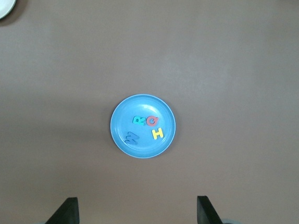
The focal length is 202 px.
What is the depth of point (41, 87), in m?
0.610
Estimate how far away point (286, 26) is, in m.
0.586
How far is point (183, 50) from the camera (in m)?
0.595
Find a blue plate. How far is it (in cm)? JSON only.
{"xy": [131, 147], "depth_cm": 63.5}
